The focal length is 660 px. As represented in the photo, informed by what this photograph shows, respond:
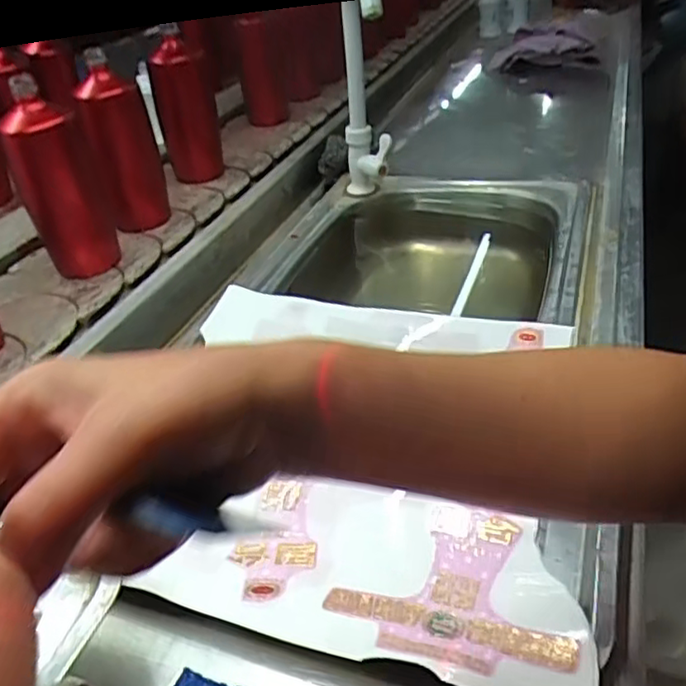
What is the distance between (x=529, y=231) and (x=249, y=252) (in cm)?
38.0

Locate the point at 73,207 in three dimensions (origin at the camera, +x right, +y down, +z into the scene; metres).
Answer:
(-0.302, -0.151, 0.735)

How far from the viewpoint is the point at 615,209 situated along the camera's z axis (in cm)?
79.9

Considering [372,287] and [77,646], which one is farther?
[372,287]

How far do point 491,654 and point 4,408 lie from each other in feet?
0.867

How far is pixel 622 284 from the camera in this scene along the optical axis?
646mm

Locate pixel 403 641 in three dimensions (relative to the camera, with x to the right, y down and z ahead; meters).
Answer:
(0.032, 0.158, 0.347)

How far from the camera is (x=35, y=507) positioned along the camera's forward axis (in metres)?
0.182

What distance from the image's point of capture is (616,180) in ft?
2.888

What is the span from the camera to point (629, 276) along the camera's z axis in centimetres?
65.6

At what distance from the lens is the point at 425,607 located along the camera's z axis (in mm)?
372

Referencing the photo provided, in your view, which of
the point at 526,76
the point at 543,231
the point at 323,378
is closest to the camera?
the point at 323,378

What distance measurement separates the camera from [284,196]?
932 mm

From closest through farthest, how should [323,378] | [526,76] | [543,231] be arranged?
[323,378] → [543,231] → [526,76]

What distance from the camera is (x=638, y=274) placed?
2.169 feet

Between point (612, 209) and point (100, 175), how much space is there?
0.621 metres

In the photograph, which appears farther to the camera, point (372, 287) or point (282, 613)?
point (372, 287)

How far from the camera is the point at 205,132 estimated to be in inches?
38.12

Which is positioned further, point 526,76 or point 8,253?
point 526,76

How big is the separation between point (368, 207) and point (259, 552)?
0.610m

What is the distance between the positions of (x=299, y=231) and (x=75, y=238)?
0.272m

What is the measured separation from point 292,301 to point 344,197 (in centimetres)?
37.1

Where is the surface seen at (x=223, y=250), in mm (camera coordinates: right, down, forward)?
(-147, -114, 807)
